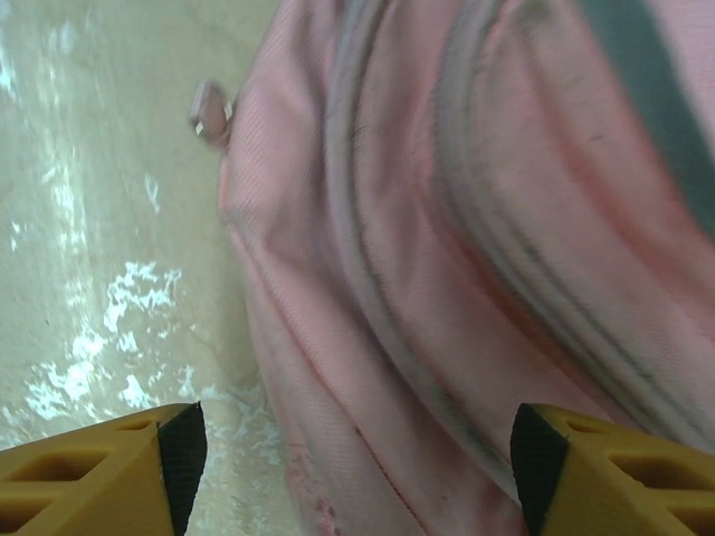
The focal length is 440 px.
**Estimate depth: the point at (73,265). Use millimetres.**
140 millimetres

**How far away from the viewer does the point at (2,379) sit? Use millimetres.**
138 millimetres

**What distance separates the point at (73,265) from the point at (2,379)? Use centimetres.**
4.2 centimetres

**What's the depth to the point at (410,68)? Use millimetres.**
132 millimetres

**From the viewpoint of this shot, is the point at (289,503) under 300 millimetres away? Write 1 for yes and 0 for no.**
1

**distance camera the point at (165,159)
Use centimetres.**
14.4 centimetres

